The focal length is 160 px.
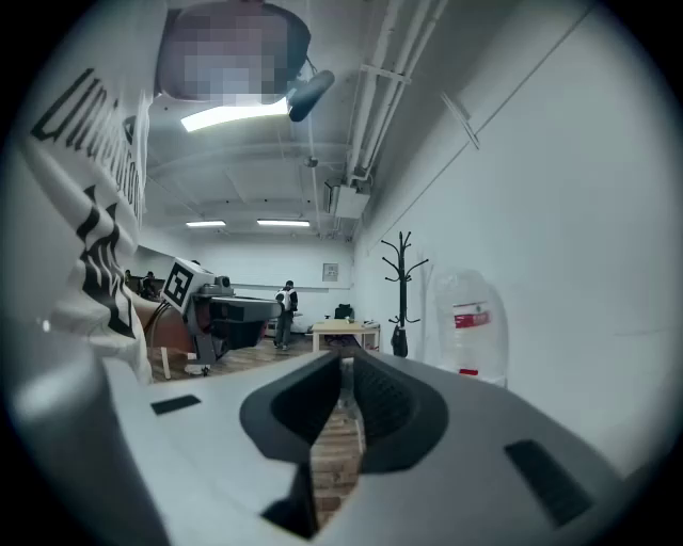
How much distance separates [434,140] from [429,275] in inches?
45.35

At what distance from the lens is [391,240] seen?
2.08 metres

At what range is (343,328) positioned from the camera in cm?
232.7

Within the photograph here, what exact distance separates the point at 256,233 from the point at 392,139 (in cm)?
456.5

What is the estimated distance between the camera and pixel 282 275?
464.7cm

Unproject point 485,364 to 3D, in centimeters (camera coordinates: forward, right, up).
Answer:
(51.6, 61.2, -41.7)

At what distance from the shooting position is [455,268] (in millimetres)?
946

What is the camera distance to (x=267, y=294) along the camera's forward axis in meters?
4.47

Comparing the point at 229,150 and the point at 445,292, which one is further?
the point at 229,150

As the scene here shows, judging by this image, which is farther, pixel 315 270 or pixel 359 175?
pixel 315 270

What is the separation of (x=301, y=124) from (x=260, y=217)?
2.77 m

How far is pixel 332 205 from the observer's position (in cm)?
297.8

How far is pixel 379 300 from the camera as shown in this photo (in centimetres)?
249.0

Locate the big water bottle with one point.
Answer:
(471, 320)

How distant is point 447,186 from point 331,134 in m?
2.02

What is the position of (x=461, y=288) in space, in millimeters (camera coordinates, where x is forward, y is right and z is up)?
(618, 507, -82)

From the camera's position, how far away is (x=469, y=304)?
0.58 meters

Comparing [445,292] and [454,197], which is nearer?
[445,292]
